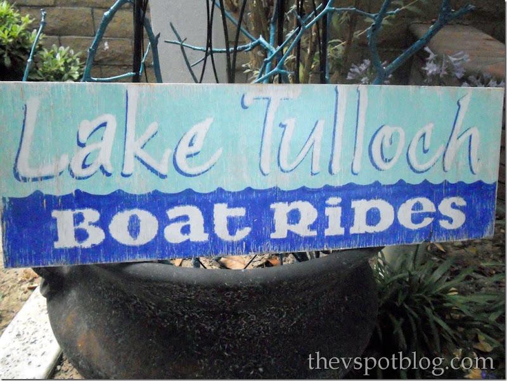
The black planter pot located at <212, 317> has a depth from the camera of 29.4 inches.
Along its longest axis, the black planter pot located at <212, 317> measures 16.1 inches.
